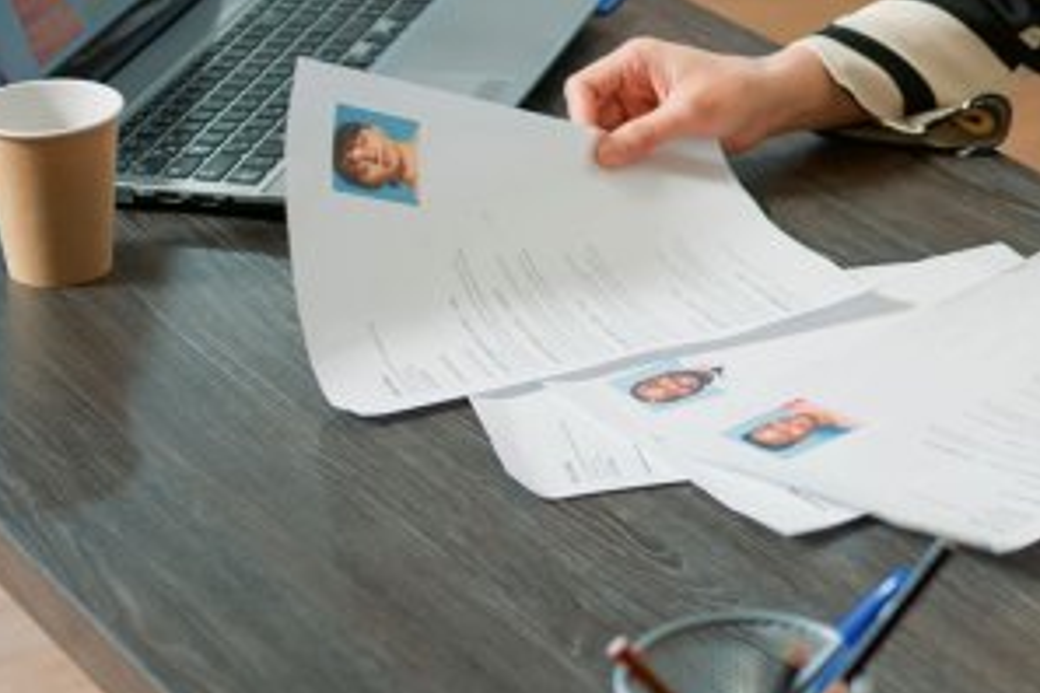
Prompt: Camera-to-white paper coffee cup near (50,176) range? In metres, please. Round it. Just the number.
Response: 1.9

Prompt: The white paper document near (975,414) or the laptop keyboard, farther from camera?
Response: laptop keyboard

